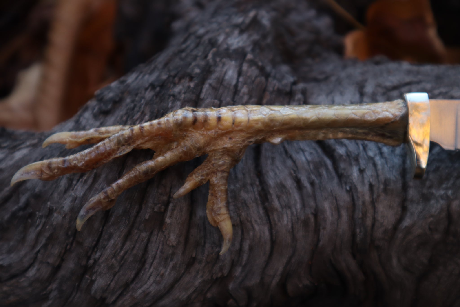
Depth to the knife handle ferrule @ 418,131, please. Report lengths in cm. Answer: 15.9 centimetres
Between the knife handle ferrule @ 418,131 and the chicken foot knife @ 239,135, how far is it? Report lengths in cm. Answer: 6.7 centimetres
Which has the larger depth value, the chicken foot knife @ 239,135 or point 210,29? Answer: point 210,29
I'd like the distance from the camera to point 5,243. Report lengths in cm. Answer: 16.9 centimetres
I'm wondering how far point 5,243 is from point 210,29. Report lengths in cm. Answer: 13.3 centimetres
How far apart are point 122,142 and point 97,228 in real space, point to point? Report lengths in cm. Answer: 3.6 centimetres
